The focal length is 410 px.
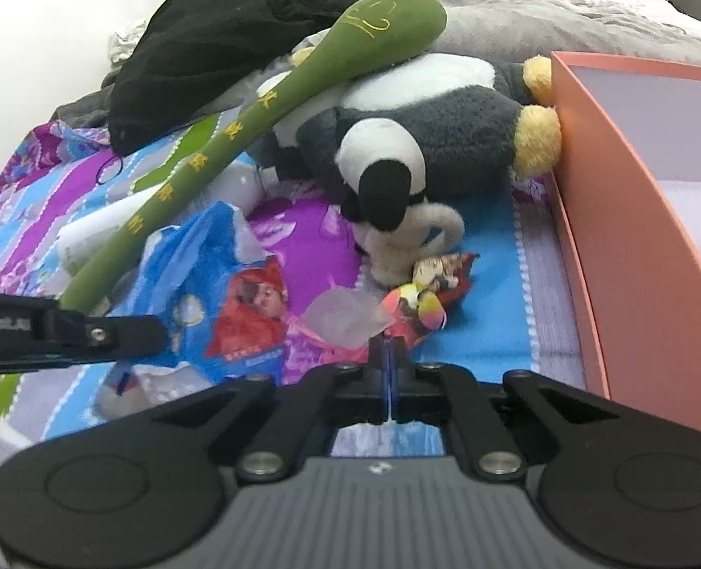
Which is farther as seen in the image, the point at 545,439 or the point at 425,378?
the point at 425,378

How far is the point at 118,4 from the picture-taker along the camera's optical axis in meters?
1.365

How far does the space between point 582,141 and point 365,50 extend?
0.620 feet

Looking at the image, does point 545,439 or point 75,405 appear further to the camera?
point 75,405

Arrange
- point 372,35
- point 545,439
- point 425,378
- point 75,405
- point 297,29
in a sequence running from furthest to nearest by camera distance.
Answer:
1. point 297,29
2. point 372,35
3. point 75,405
4. point 425,378
5. point 545,439

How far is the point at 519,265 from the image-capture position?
261mm

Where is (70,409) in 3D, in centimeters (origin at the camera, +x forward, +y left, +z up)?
(23.4, 20.5, -9.5)

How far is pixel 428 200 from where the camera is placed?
0.276 meters

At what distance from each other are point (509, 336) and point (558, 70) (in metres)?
0.195

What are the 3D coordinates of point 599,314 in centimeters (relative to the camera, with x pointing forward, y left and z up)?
(17.6, -12.3, -1.7)

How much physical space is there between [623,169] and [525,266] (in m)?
0.126

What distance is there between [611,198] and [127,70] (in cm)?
69.0

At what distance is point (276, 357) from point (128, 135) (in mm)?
523

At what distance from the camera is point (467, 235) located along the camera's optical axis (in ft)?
0.954

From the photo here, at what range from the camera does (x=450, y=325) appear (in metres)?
0.237

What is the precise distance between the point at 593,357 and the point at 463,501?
0.165 metres

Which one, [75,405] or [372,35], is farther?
[372,35]

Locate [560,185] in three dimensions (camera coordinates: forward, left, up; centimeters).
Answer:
(25.4, -14.8, 6.8)

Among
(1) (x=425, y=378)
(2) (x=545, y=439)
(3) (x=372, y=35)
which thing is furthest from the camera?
(3) (x=372, y=35)

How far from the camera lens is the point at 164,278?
19.6 cm

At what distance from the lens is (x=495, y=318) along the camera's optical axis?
9.24 inches

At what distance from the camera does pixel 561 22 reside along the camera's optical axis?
43.2 cm

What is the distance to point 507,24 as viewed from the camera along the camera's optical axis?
0.449 meters
